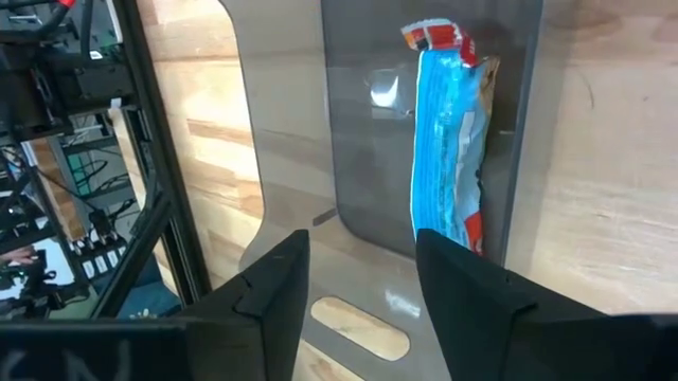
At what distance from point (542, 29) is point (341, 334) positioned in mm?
263

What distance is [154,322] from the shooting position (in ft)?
0.115

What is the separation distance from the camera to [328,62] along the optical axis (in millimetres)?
202

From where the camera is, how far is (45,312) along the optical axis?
1265 mm

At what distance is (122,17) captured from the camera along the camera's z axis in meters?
0.326

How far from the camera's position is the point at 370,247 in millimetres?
234

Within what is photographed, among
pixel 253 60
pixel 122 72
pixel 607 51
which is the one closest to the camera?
pixel 607 51

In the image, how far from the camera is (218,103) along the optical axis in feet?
0.974

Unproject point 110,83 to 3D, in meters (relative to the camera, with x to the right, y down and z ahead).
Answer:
(-0.220, -0.103, 0.334)

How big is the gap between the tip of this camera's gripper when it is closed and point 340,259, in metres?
0.155

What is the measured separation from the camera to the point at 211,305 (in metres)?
0.061

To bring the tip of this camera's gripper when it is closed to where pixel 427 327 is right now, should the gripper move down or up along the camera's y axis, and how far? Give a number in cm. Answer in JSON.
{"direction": "down", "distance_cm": 7.4}

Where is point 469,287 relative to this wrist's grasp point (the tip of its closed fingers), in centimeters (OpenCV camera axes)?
(1.8, 0.3, -3.4)

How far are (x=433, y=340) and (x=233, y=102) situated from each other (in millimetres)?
233

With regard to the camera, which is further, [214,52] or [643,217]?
[214,52]

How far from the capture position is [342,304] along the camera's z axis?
0.281 m

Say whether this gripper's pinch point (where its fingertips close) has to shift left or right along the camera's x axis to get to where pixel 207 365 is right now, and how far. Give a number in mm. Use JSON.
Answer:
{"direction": "left", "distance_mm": 25}

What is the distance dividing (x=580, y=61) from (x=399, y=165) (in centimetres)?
9.5

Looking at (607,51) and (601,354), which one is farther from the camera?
(607,51)

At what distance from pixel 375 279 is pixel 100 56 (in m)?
0.335

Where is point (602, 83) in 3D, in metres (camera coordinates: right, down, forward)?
(0.098, -0.039, 0.127)

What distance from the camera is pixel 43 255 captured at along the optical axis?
1337 mm

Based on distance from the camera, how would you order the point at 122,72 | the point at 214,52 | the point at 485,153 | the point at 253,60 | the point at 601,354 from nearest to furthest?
the point at 601,354 → the point at 485,153 → the point at 253,60 → the point at 214,52 → the point at 122,72

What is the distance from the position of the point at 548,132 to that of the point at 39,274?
180.0cm

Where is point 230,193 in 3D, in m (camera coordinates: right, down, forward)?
(-0.104, 0.004, 0.338)

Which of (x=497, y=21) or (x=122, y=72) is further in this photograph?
(x=122, y=72)

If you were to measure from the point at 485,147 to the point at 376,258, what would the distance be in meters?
0.108
